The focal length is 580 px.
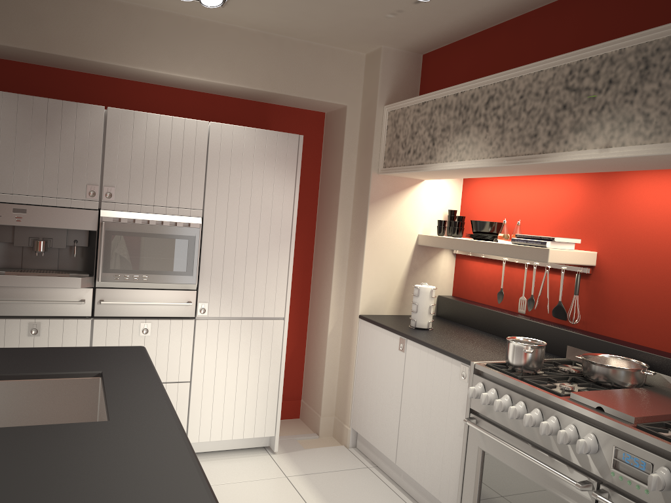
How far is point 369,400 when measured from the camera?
415cm

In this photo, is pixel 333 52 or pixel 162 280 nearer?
pixel 162 280

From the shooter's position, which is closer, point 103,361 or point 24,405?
point 24,405

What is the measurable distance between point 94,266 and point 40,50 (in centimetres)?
138

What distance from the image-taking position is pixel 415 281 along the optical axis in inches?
179

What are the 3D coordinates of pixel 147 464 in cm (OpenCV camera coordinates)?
(-49, 57, 152)

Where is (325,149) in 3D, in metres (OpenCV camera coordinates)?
(-0.08, -0.82, 4.82)

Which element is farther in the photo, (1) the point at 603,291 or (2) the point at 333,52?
(2) the point at 333,52

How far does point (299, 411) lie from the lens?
497 centimetres

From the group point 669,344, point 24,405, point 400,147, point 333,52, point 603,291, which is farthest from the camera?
point 333,52

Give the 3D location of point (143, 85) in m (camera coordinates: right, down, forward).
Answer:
(-1.41, -1.19, 4.26)

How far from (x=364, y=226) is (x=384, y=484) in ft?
5.91

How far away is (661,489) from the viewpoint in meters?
2.04

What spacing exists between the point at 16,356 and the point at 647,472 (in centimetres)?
253

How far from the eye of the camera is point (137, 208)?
362cm

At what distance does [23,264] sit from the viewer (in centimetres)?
357

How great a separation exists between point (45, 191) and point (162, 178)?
67cm

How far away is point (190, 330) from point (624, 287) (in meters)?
2.65

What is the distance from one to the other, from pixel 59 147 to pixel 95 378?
1711mm

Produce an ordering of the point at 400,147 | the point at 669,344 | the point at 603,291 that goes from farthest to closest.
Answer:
1. the point at 400,147
2. the point at 603,291
3. the point at 669,344

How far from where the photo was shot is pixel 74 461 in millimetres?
1506

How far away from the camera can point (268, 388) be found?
4.08 meters

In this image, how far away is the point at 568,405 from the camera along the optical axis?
98.6 inches
